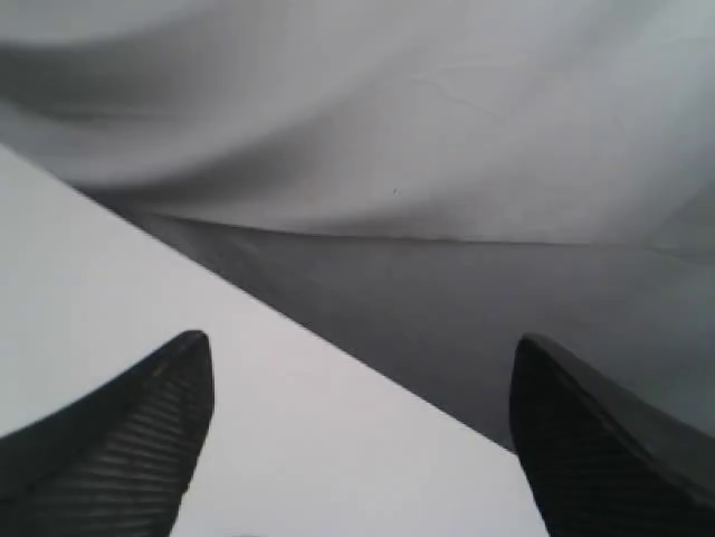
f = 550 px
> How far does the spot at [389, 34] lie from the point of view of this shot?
~72.3 cm
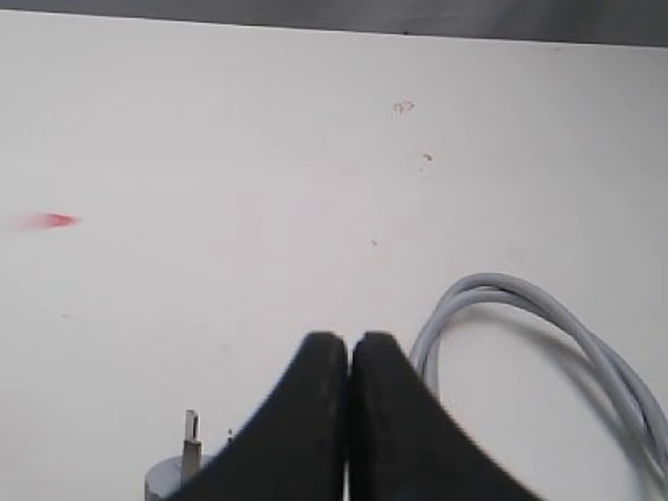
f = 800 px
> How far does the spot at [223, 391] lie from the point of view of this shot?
~35.0 cm
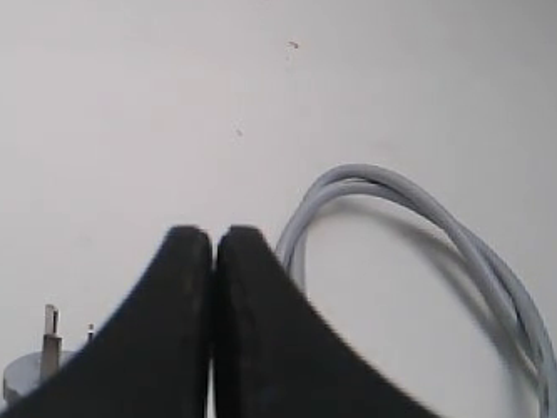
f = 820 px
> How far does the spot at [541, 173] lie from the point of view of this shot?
~43.9 cm
